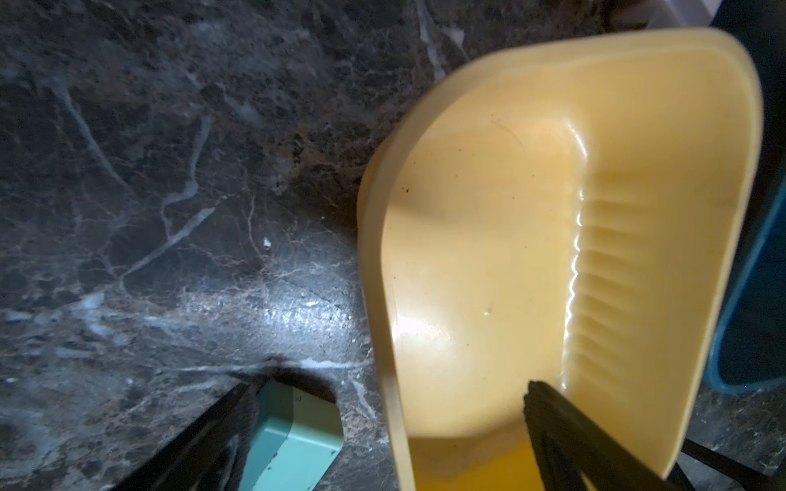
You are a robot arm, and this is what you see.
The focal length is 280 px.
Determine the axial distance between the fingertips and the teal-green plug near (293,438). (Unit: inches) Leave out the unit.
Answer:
0.5
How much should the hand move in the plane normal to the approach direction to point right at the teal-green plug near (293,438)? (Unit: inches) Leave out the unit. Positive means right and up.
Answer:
(-1.7, -1.8)
